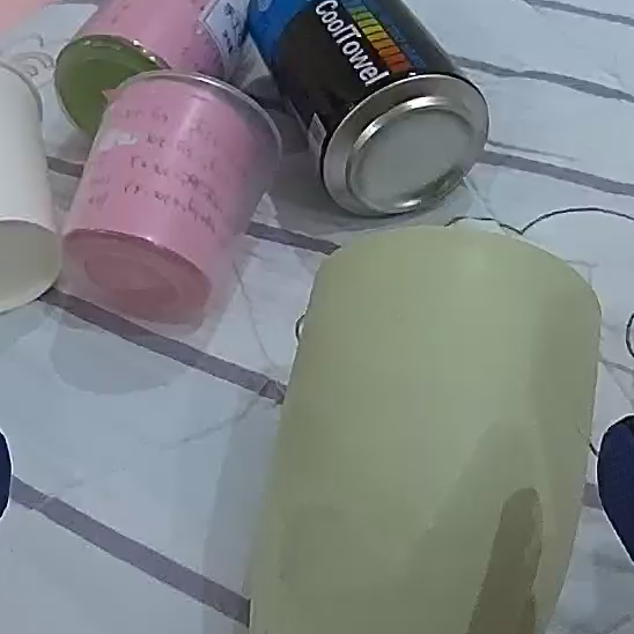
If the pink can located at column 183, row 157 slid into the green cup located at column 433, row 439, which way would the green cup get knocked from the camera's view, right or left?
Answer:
right
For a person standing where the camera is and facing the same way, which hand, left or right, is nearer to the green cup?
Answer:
right
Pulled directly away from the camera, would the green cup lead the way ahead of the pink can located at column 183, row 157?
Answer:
no
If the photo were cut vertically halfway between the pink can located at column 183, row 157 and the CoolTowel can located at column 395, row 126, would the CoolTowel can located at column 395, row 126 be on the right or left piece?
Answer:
right
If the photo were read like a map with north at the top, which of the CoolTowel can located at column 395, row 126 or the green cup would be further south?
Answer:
the green cup
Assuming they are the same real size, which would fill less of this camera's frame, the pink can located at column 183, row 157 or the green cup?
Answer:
the pink can
